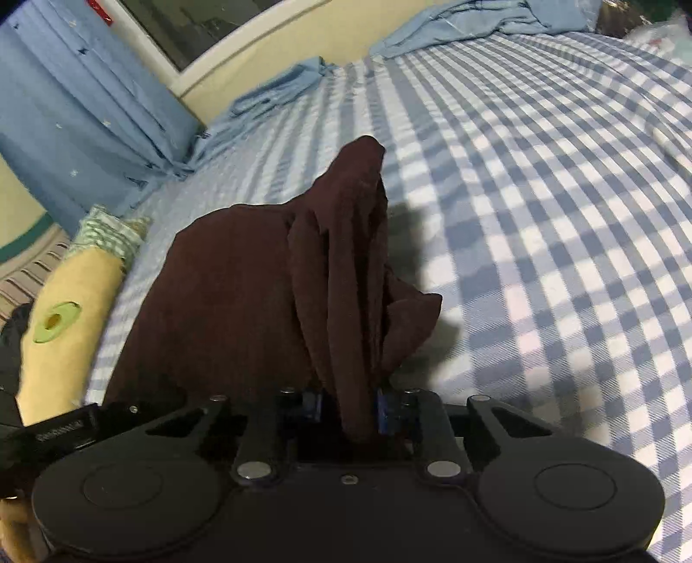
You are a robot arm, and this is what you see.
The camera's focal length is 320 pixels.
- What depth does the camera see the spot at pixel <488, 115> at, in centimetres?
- About 34.1 cm.
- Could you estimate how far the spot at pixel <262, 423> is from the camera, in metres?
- About 0.076 m.
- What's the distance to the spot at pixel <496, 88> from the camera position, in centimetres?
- About 37.6 cm.
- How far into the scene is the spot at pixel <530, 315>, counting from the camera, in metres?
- About 0.199 m.
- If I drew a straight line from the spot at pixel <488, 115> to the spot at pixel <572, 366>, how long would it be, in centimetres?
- About 33.1 cm.
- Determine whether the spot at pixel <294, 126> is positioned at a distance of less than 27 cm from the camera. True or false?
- False.
